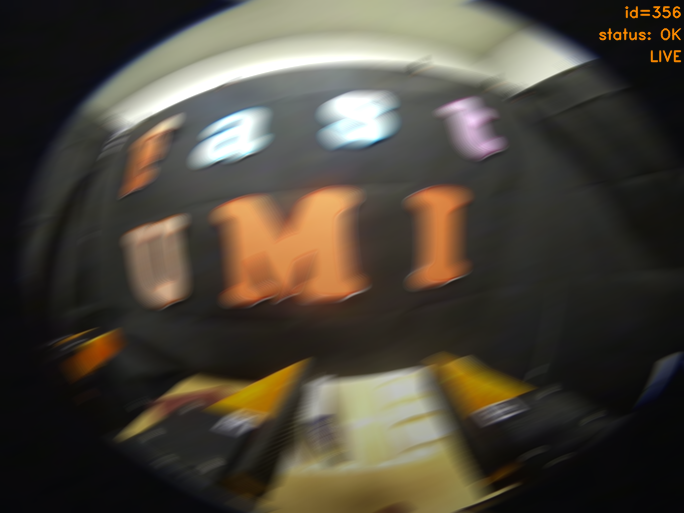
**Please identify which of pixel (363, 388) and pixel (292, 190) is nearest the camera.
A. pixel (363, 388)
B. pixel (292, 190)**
A

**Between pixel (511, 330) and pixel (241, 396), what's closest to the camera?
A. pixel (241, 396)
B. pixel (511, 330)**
A

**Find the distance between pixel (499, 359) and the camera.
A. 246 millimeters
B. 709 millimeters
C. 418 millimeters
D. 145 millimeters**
B

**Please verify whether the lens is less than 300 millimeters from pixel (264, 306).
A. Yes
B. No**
B

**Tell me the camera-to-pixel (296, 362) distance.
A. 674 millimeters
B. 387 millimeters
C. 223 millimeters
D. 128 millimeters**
A

